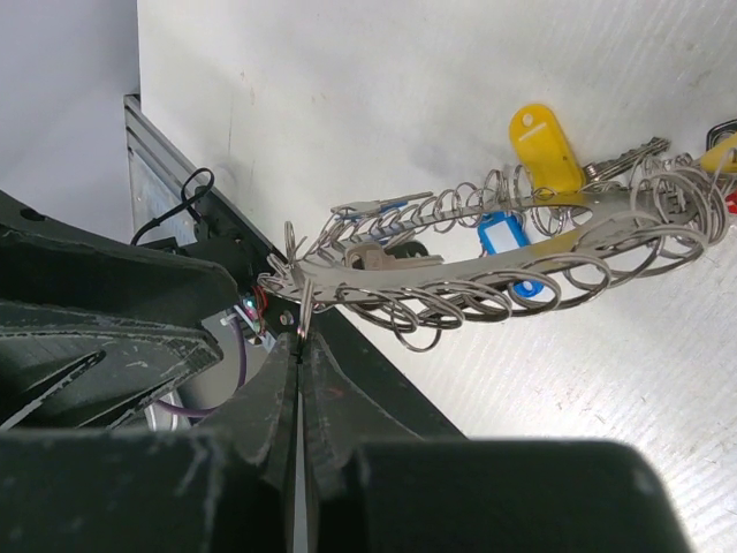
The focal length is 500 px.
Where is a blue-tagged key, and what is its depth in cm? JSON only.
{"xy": [500, 229], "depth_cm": 25.1}
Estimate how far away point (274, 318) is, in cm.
46.6
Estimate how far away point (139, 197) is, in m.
0.700
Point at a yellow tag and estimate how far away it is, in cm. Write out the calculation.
Location: (537, 137)
Endpoints: (522, 108), (564, 192)
Apparent size = √((564 - 522)² + (192 - 108)²) = 94 px
Physical size ≈ 4.3 cm
Distance from the camera = focal length × physical size / apparent size = 500 × 4.3 / 94 = 22.9 cm
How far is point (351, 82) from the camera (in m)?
0.311
